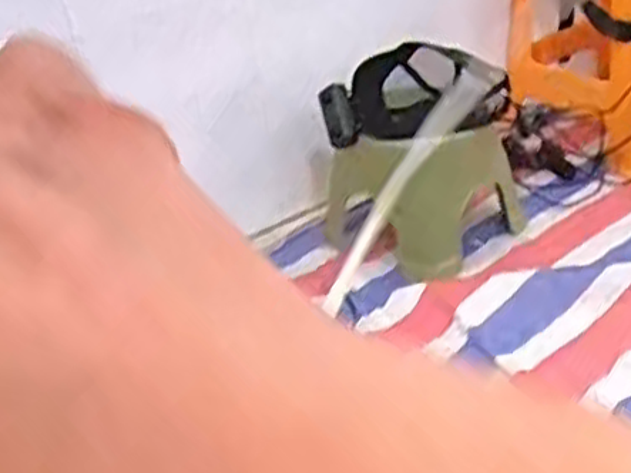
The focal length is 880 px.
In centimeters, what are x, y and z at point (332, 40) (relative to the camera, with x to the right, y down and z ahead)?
(3.6, -41.7, 186.7)

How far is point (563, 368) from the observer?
4.268 feet

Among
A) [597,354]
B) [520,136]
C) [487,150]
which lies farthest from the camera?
[520,136]

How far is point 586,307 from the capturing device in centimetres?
140.3

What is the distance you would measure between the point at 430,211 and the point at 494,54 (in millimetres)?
594

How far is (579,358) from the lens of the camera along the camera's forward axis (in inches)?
51.78

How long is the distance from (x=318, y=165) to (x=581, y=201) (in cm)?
51.4

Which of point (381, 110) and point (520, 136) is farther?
point (520, 136)

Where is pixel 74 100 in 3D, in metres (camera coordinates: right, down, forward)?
(-0.028, -0.016, 0.100)

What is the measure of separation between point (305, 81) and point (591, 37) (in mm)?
689

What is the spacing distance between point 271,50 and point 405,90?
361 millimetres

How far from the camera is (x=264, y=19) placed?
1.77 m

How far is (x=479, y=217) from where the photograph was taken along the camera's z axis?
5.364 ft

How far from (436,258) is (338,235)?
0.713 ft

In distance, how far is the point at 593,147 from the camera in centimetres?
178.4

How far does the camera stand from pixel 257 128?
1889 mm

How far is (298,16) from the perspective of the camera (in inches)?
70.71

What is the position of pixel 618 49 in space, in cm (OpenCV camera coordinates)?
(58.2, -36.0, 170.8)

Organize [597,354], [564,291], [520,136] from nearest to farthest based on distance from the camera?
[597,354]
[564,291]
[520,136]

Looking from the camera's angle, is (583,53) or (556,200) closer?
(556,200)

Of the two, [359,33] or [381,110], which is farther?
[359,33]

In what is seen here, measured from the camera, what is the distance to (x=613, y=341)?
1339 mm

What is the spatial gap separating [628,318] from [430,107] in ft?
1.65
